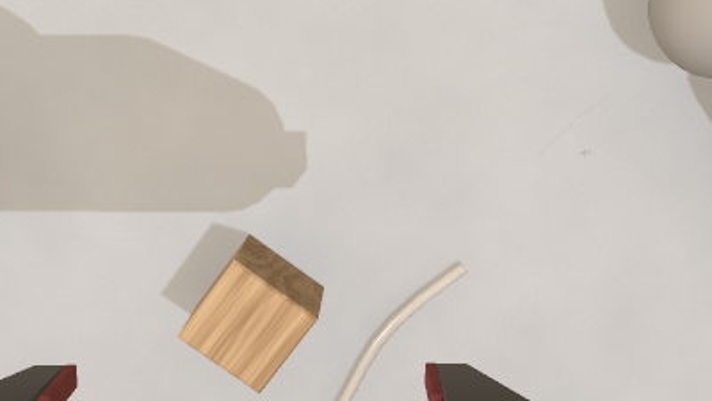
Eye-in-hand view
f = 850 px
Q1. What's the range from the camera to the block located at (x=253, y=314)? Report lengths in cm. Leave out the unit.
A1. 23.8

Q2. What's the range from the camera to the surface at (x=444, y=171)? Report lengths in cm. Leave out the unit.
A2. 25.7

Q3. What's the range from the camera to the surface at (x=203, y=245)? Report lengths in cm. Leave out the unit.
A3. 26.4

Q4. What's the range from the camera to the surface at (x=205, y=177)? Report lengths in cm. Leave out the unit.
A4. 25.9

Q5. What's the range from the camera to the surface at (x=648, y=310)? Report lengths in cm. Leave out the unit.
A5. 26.5

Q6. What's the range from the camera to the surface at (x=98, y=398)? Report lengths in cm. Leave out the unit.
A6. 27.7

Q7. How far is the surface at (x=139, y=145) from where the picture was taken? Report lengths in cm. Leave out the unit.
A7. 25.8

